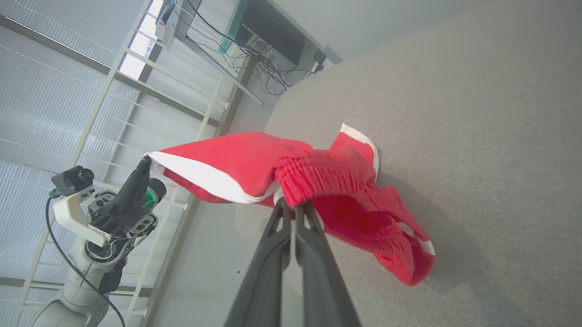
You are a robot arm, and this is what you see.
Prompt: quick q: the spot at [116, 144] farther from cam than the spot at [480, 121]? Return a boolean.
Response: True

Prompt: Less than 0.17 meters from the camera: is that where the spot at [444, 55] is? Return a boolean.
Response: False

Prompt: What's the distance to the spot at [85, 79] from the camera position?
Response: 1.54 meters.

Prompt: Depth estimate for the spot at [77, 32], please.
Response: 1.45 meters.

